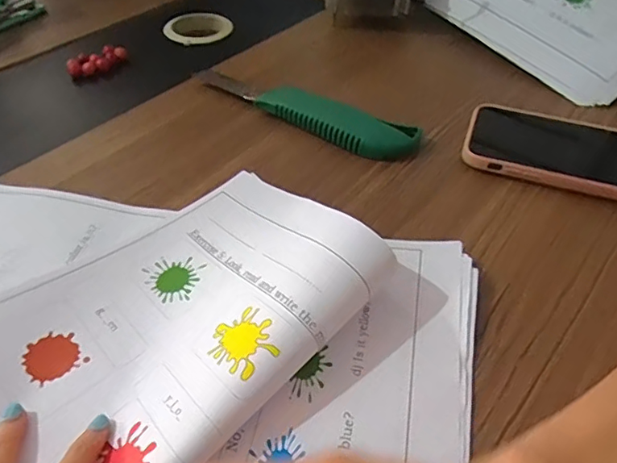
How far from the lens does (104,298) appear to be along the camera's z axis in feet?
0.955

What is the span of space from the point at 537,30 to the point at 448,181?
221 millimetres

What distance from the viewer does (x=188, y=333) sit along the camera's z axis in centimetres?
26.9

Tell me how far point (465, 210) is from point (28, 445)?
28.2 centimetres

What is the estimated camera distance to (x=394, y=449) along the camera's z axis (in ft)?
0.783

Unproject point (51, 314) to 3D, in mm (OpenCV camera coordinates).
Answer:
(-138, 45, 281)

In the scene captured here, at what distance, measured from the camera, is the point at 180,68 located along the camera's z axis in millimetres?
595

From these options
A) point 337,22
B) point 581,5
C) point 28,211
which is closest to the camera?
point 28,211

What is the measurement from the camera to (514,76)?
0.487m

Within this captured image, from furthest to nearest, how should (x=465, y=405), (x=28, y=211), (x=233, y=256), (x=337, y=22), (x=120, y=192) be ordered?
1. (x=337, y=22)
2. (x=120, y=192)
3. (x=28, y=211)
4. (x=233, y=256)
5. (x=465, y=405)

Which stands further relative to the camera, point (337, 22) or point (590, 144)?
point (337, 22)

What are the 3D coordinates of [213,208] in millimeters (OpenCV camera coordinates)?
(-61, -15, 338)

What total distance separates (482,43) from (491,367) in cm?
35.5

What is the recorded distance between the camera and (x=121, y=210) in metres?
0.343

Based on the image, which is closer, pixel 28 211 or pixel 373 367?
pixel 373 367

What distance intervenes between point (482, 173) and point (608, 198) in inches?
3.33

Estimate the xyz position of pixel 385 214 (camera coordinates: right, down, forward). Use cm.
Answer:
(5.2, -1.1, 35.2)

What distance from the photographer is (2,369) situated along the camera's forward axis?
0.847 feet

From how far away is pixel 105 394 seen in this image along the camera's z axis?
0.833 ft

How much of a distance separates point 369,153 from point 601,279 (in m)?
0.173

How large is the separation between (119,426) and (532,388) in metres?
0.201

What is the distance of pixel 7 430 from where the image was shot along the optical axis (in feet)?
0.757

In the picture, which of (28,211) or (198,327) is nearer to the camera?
(198,327)
